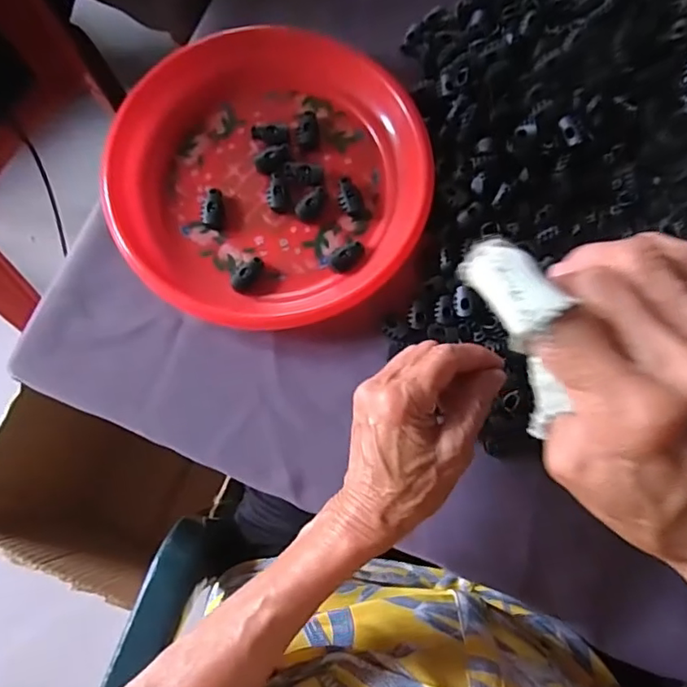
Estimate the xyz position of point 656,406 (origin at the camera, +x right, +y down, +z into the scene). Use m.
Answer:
(0.091, 0.019, 0.162)

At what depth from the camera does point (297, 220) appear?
42.8 cm

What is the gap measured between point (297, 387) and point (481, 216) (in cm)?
18.1

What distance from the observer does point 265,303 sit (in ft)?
1.329

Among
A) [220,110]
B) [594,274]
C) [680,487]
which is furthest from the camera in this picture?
[220,110]

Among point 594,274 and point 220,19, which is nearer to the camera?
point 594,274

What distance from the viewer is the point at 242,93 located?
1.509 ft

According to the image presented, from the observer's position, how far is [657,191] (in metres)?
0.415

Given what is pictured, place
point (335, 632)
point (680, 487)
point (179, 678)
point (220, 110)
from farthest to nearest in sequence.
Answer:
point (220, 110) > point (335, 632) > point (179, 678) > point (680, 487)

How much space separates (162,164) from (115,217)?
2.34 inches

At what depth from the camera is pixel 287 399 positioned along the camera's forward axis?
39.7 centimetres

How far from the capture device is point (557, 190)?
1.355 ft

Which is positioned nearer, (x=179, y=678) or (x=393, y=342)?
(x=179, y=678)

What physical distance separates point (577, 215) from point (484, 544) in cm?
25.0

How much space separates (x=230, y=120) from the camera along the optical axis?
1.473 feet

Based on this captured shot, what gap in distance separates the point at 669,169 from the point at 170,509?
72.9 centimetres

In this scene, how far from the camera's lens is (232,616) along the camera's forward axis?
0.943ft

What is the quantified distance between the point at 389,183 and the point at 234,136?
12.5cm

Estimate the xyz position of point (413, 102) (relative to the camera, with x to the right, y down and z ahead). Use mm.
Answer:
(52, -178, 432)

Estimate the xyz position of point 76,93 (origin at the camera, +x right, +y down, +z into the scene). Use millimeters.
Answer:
(-331, -309, 728)

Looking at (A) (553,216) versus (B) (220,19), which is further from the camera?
(B) (220,19)

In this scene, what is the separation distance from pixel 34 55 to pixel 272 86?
35.2 cm

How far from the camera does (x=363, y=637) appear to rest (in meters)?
0.338
